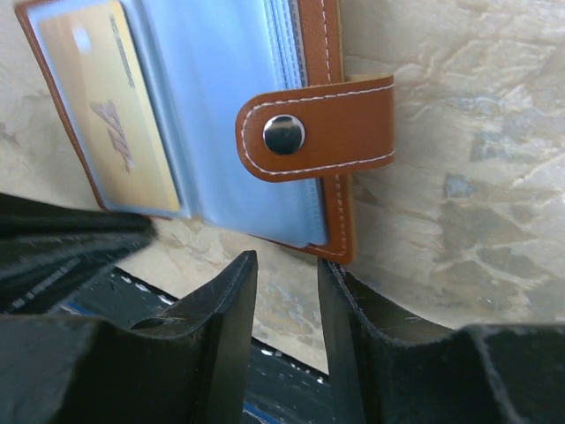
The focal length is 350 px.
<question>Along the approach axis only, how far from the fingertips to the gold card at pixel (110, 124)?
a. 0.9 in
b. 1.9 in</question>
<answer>b.</answer>
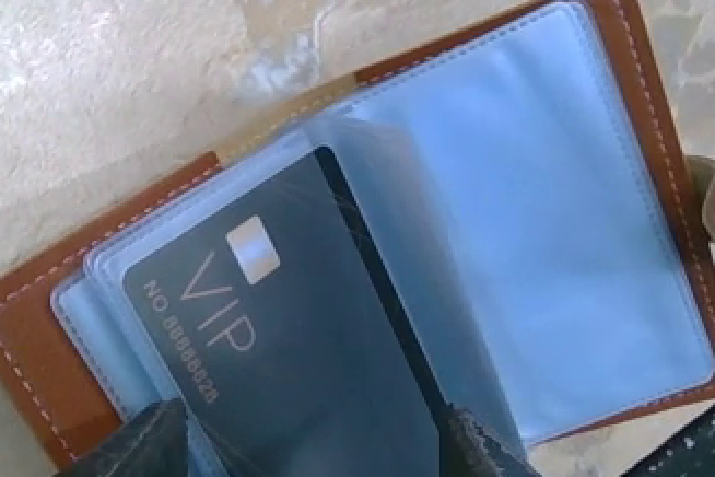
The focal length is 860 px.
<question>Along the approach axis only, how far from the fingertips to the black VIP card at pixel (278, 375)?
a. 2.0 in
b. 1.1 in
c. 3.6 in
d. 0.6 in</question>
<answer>d.</answer>
